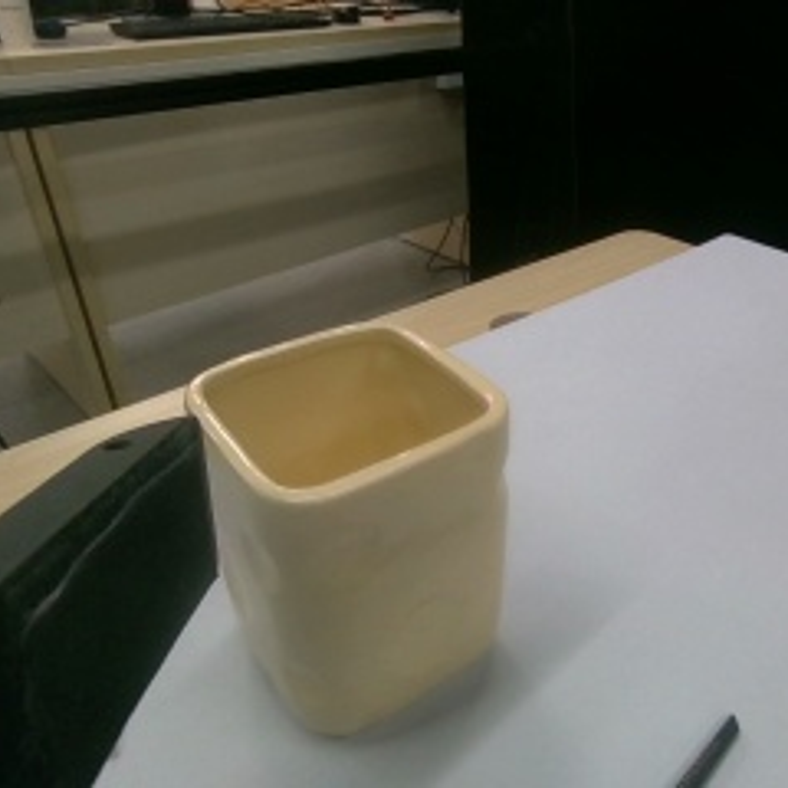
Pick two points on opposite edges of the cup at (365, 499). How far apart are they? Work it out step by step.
Real size ≈ 13.3 cm
Edge pixels: (332, 330), (407, 706)
Size in pixels = √((407 − 332)² + (706 − 330)²) = 383 px
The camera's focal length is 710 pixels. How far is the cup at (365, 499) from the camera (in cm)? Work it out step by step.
Depth = focal length × real size ÷ size in pixels = 710 × 13.3 ÷ 383 = 24.7 cm
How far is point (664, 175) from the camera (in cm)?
131.7
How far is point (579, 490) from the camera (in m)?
0.35
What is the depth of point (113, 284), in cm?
135.8
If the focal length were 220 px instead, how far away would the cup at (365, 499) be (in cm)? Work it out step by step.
Depth = focal length × real size ÷ size in pixels = 220 × 13.3 ÷ 383 = 7.6 cm
